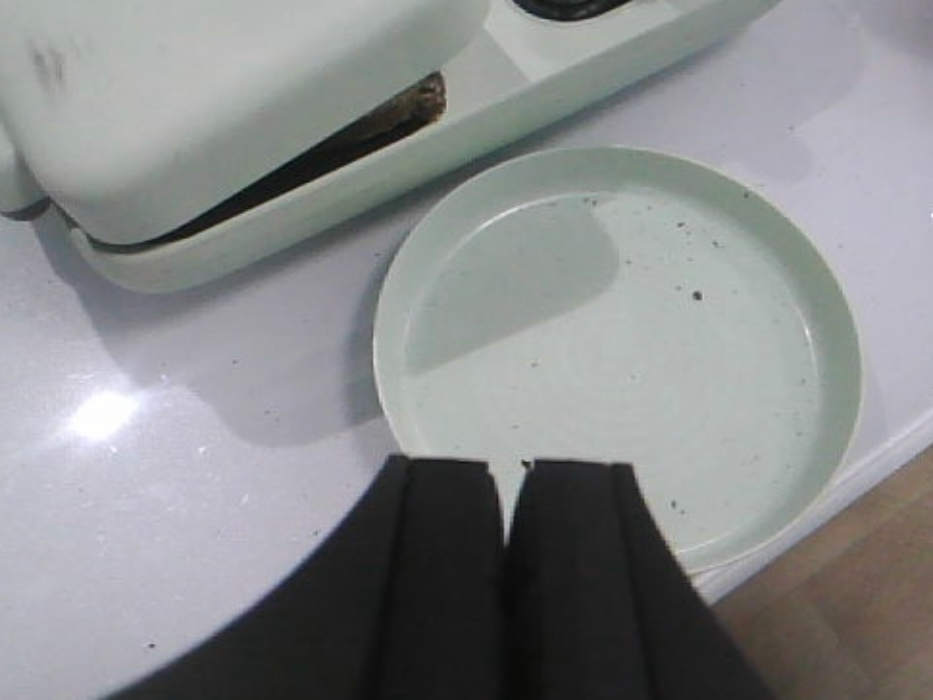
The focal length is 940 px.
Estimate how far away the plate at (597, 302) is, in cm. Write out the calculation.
Real size ≈ 18.4 cm
Edge pixels: (395, 262), (854, 424)
Size in the image = √((854 − 395)² + (424 − 262)²) = 487 px
Depth = focal length × real size ÷ size in the image = 940 × 18.4 ÷ 487 = 35.5 cm
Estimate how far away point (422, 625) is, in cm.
8.3
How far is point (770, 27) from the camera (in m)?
0.472
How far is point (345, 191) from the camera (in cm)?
35.2
